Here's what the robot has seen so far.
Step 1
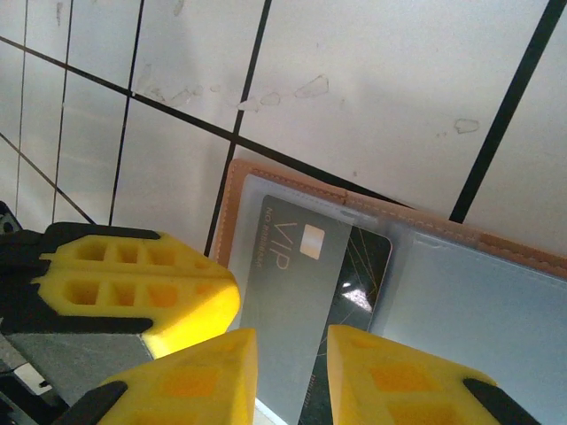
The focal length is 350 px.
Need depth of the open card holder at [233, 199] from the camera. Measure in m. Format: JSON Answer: {"result_m": 0.155}
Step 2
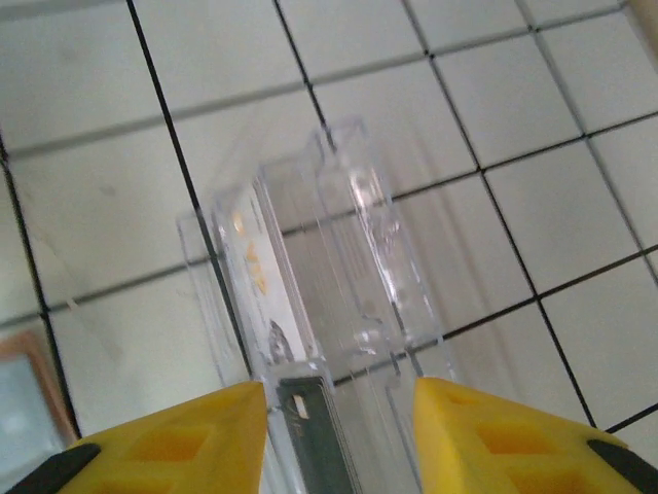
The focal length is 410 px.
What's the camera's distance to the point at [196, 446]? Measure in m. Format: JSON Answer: {"result_m": 0.068}
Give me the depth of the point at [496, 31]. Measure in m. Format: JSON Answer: {"result_m": 0.325}
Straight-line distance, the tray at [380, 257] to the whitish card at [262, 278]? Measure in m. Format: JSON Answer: {"result_m": 0.099}
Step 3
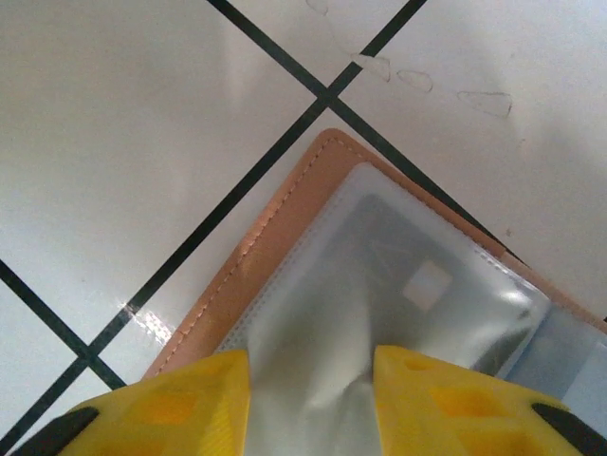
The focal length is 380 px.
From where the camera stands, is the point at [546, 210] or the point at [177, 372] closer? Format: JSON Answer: {"result": "point at [177, 372]"}
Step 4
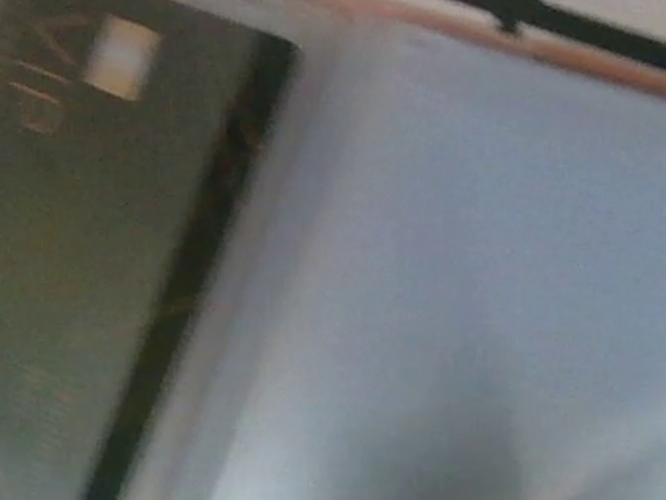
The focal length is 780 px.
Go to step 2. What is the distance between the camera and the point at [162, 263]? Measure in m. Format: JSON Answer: {"result_m": 0.249}
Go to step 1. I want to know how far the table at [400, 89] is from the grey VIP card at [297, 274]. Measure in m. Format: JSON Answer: {"result_m": 0.074}
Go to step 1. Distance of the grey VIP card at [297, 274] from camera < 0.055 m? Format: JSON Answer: {"result": false}
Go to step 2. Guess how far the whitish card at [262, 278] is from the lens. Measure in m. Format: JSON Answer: {"result_m": 0.200}
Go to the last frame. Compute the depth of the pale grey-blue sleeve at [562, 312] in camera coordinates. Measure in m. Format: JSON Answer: {"result_m": 0.093}
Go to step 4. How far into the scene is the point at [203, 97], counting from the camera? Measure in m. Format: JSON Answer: {"result_m": 0.114}
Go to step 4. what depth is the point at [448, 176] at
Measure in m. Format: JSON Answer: {"result_m": 0.100}
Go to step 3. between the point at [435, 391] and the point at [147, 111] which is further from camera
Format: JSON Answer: {"result": "point at [147, 111]"}
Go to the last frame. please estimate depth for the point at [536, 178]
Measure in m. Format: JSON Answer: {"result_m": 0.097}
